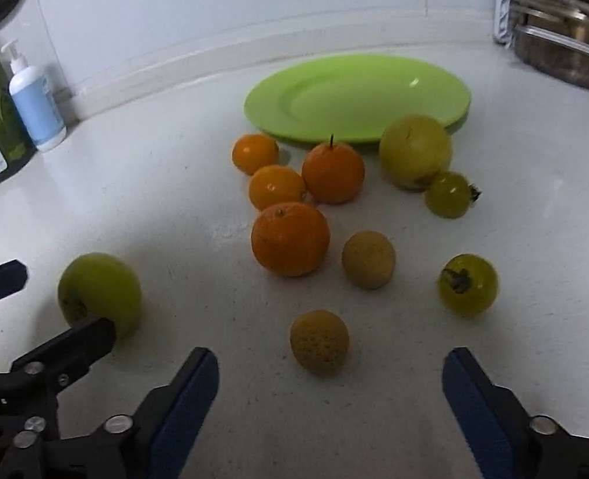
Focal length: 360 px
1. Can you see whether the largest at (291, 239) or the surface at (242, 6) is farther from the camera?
the surface at (242, 6)
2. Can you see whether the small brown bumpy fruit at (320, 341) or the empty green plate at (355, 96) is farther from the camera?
the empty green plate
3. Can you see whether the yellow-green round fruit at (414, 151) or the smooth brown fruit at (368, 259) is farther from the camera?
the yellow-green round fruit
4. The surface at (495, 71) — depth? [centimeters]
38.7cm
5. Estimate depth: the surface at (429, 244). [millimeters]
198mm
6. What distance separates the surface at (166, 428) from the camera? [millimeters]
73mm
